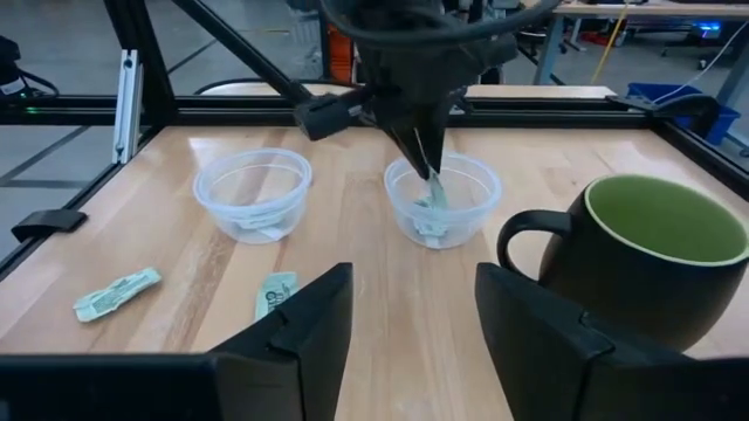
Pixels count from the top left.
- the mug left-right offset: Right by 0.130 metres.
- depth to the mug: 0.195 metres.
